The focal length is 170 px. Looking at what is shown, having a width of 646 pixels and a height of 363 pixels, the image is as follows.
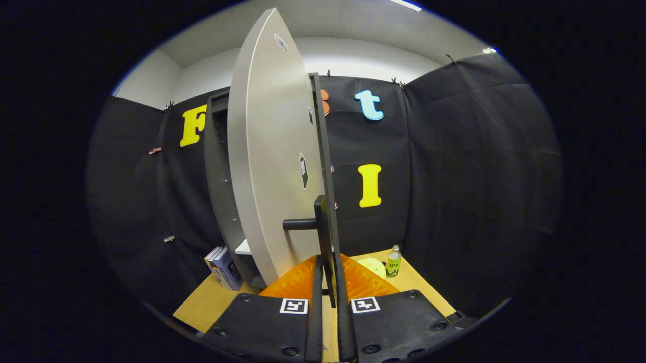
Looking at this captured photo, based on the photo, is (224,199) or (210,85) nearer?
(224,199)

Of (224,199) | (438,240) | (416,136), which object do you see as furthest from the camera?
(416,136)

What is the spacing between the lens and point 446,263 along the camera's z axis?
2.349 ft

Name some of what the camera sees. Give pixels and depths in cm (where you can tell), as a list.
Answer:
- wooden floor [202, 302]
- shoe cabinet door [272, 166]
- bottle [393, 261]: 58.5 cm

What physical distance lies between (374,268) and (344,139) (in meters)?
0.784

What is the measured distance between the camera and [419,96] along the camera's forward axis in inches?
31.39

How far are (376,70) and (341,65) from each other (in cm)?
27.6

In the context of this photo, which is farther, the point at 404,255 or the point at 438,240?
the point at 404,255

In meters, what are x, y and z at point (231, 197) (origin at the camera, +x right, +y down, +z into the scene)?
(-0.344, 0.040, 0.523)

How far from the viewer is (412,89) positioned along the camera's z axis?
2.763ft

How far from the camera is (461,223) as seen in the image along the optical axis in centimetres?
64.9

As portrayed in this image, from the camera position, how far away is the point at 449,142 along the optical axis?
0.681 meters

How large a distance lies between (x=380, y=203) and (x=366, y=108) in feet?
2.296

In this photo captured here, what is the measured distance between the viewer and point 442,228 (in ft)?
2.573

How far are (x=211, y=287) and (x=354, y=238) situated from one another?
0.932m

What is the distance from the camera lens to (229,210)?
1.633 ft

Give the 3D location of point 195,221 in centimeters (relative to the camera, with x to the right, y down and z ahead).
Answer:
(-76.8, 22.3, 71.6)

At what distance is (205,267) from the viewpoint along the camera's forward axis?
0.743m
